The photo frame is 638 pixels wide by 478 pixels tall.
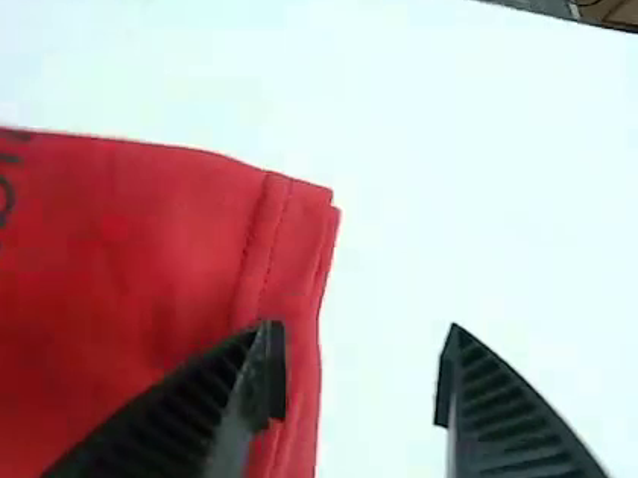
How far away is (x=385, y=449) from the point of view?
0.236m

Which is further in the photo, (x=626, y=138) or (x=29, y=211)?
(x=626, y=138)

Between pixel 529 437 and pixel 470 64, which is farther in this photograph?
pixel 470 64

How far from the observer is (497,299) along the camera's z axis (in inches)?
10.93

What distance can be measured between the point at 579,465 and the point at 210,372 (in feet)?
0.198

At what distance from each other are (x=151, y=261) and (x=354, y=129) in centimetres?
12.5

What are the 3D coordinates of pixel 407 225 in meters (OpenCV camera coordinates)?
(0.036, -0.005, 0.274)

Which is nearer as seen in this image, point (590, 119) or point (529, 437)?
point (529, 437)

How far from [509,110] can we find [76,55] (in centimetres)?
19.0

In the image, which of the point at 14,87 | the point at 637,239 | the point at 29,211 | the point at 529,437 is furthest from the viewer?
the point at 637,239

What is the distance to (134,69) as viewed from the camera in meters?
0.253

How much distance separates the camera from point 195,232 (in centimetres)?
18.9

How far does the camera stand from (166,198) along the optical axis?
19.0cm

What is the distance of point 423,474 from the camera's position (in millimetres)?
239

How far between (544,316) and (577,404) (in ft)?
0.122

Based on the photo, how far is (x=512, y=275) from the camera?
285 mm

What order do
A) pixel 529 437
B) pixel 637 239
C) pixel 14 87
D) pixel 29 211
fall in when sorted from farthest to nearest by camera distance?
pixel 637 239 → pixel 14 87 → pixel 29 211 → pixel 529 437

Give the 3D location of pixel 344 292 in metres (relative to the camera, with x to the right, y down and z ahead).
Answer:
(0.009, 0.020, 0.252)

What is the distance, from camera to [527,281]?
28.7 cm

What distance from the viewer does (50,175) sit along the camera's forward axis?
188 mm

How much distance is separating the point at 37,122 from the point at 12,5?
0.151 ft

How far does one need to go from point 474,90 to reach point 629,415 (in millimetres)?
156

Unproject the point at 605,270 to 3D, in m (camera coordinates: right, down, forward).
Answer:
(0.128, 0.014, 0.306)
